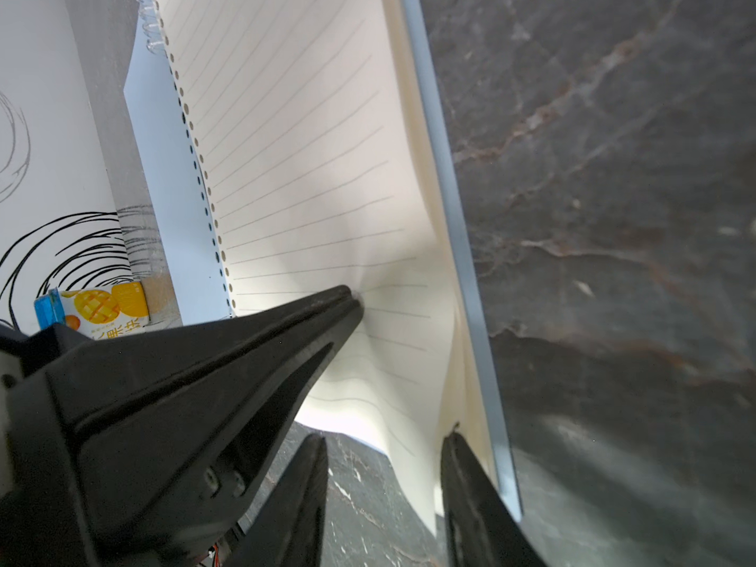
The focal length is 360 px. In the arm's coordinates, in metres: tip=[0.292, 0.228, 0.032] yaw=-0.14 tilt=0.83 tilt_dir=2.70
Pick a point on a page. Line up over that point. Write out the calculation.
Page: at (269, 3)
Spot straight below the gripper: (431, 416)
Offset right in the picture ≈ -0.075 m
Offset up in the picture ≈ 0.121 m
Picture right, in the arm's axes = (cos(yaw), sin(yaw)) = (cos(-0.14), sin(-0.14)) = (0.990, -0.140)
Picture up, in the arm's axes = (-sin(yaw), cos(yaw)) = (0.140, 0.990)
Move = offset right × picture right + offset up × picture up = -0.075 × (0.990, -0.140) + 0.121 × (0.140, 0.990) = (-0.057, 0.130) m
New position = tip + move = (0.292, 0.228) + (-0.057, 0.130) = (0.235, 0.358) m
Distance to move = √((-0.057)² + 0.130²) = 0.142 m
Lined up before the move (within 0.02 m)? 0.142 ≥ 0.02, so no
